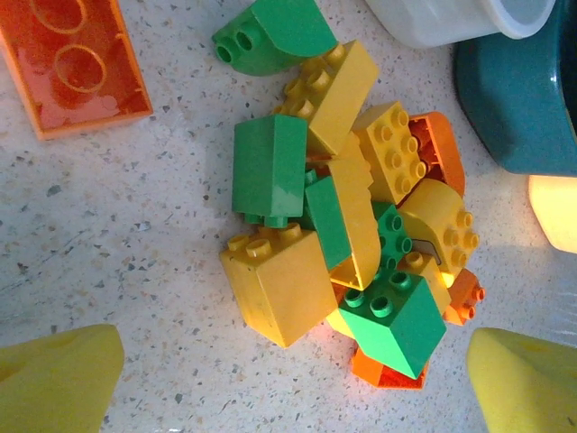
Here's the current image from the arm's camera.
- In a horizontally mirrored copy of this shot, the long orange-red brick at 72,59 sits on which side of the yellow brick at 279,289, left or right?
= right
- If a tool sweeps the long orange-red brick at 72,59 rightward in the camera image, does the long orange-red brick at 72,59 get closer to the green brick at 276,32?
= yes
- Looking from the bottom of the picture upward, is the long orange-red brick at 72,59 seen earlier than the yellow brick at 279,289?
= no
